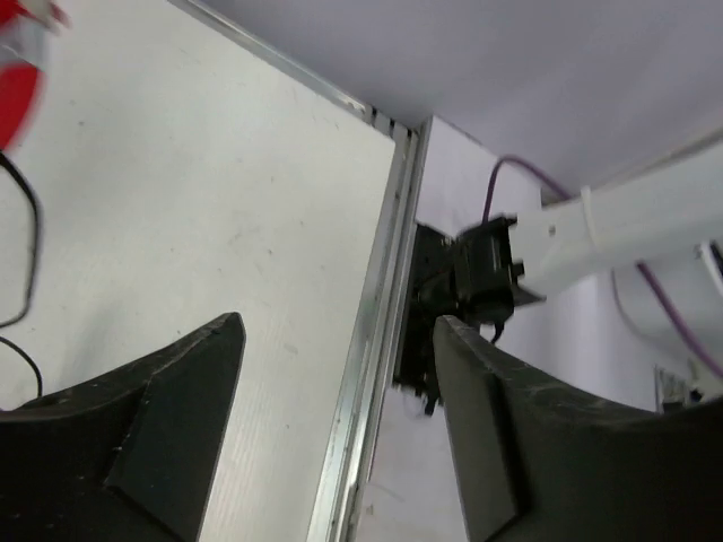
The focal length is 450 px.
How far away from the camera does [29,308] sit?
31.5cm

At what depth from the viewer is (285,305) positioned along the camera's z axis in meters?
0.418

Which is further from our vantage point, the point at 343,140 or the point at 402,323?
the point at 343,140

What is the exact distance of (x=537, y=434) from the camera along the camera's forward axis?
0.067 metres

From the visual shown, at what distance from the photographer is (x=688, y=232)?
28.0 cm

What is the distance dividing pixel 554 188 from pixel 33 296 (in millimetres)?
694

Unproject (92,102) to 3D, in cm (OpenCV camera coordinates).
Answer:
(-23.4, -15.5, 39.3)

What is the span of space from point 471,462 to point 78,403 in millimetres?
84

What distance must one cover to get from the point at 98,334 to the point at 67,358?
26 mm

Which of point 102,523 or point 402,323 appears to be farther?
point 402,323

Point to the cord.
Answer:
(35, 254)

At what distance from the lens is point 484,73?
0.562 metres

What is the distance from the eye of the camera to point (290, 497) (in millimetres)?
360

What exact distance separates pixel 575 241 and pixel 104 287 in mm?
362

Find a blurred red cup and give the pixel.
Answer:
[17, 68]

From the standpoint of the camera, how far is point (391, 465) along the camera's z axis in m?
0.410

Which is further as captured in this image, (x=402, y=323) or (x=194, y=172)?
(x=402, y=323)

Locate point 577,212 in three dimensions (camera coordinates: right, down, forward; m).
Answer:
(0.168, -0.047, 0.330)

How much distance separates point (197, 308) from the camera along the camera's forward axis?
37.6 cm
